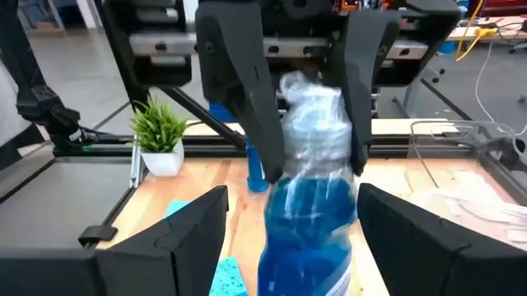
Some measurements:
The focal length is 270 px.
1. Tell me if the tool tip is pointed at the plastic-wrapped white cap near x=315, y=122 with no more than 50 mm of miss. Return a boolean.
true
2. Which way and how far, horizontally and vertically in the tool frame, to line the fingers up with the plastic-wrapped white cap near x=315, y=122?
right: 0.4 in and up: 1.1 in
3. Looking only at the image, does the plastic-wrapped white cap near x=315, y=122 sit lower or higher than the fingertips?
higher
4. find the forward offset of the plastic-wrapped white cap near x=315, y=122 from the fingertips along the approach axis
0.4 in
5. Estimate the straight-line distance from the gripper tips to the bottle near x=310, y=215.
0.5 in
